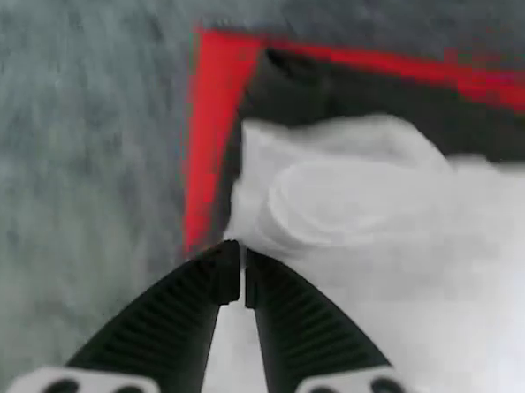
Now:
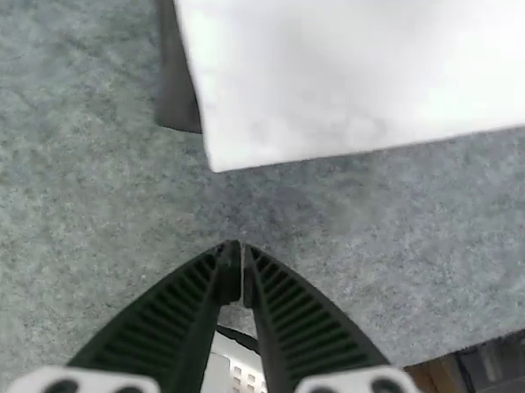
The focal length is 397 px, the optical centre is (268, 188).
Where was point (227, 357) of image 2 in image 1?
out of view
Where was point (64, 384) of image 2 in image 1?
on the gripper
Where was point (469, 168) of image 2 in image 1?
out of view
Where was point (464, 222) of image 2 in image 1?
out of view
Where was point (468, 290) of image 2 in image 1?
out of view
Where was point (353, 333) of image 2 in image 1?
on the gripper
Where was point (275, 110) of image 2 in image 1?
out of view
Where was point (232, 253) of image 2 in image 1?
on the gripper
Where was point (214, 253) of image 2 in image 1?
on the gripper
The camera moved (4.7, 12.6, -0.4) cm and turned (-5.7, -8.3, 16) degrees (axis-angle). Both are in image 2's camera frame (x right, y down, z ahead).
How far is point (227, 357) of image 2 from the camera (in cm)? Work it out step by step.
Same point in image 1: out of view, so can't triangulate
Depth by eye ≈ 26.3 cm
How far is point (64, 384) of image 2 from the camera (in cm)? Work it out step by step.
Same point in image 1: it moves with the camera, so can't triangulate
Depth by eye ≈ 7.1 cm
